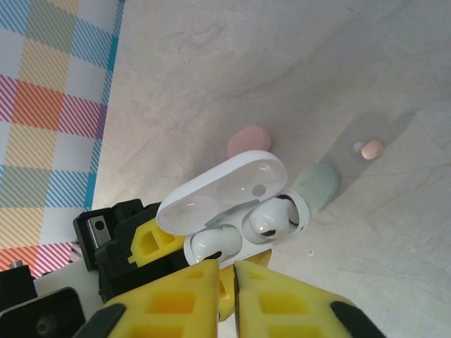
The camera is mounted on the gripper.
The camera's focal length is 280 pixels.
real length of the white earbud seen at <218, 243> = 2 centimetres
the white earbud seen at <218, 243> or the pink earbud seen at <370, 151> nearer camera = The white earbud
